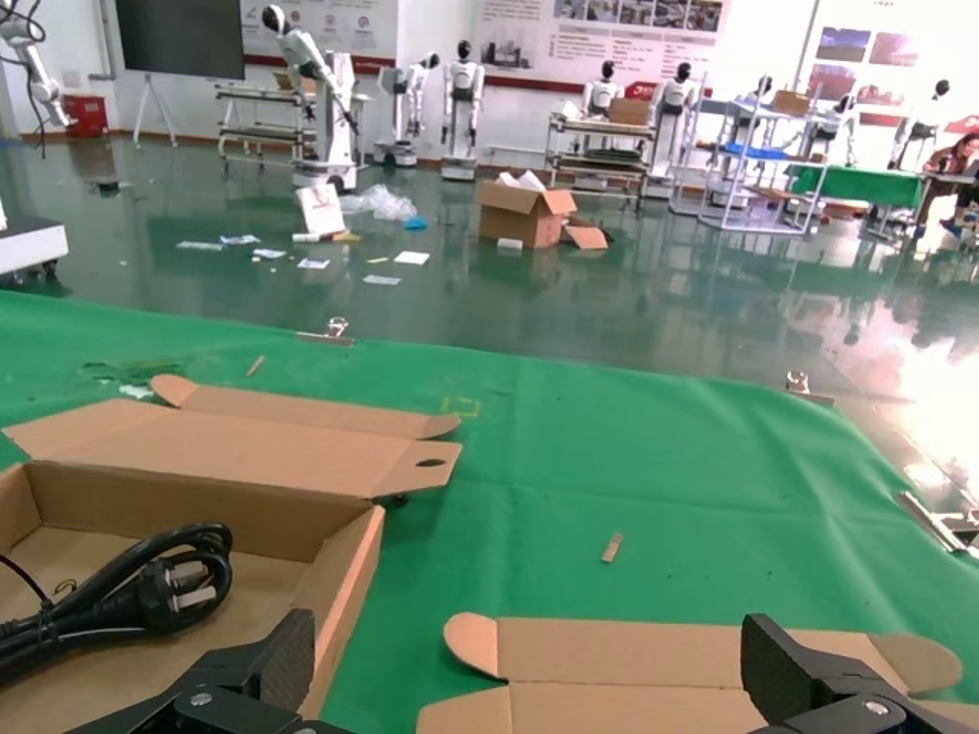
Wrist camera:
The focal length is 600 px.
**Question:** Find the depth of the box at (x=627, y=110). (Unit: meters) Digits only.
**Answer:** 5.461

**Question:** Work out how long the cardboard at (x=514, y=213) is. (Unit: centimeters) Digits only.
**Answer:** 57.2

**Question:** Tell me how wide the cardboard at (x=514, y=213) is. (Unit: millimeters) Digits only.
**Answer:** 350

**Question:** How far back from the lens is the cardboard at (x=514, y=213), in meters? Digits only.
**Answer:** 4.145

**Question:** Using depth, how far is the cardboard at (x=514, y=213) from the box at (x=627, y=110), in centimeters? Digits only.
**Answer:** 214.0

